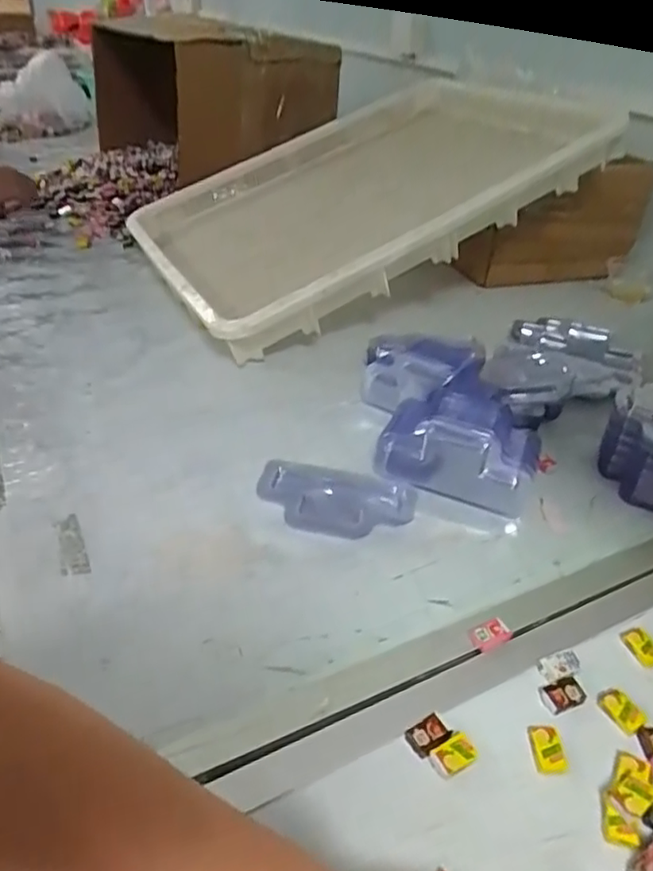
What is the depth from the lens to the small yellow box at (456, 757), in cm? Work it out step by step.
Edges: (435, 769), (471, 741)
Actual size across the view: about 2.7 cm
Apparent size = sqrt((471 - 435)^2 + (769 - 741)^2) = 46 px
Focal length: about 630 px
Depth = focal length * actual size / apparent size = 630 * 2.7 / 46 = 37.0 cm
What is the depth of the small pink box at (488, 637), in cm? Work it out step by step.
Edges: (472, 644), (507, 626)
Actual size across the view: about 2.8 cm
Apparent size = sqrt((507 - 472)^2 + (644 - 626)^2) = 39 px
Depth = focal length * actual size / apparent size = 630 * 2.8 / 39 = 45.2 cm
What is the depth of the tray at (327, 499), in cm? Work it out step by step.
Edges: (257, 487), (413, 518)
Actual size across the view: about 14.1 cm
Apparent size = sqrt((413 - 257)^2 + (518 - 487)^2) = 159 px
Depth = focal length * actual size / apparent size = 630 * 14.1 / 159 = 55.9 cm
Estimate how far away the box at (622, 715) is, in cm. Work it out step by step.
Edges: (603, 691), (639, 729)
Actual size across the view: about 3.4 cm
Apparent size = sqrt((639 - 603)^2 + (729 - 691)^2) = 52 px
Depth = focal length * actual size / apparent size = 630 * 3.4 / 52 = 41.2 cm
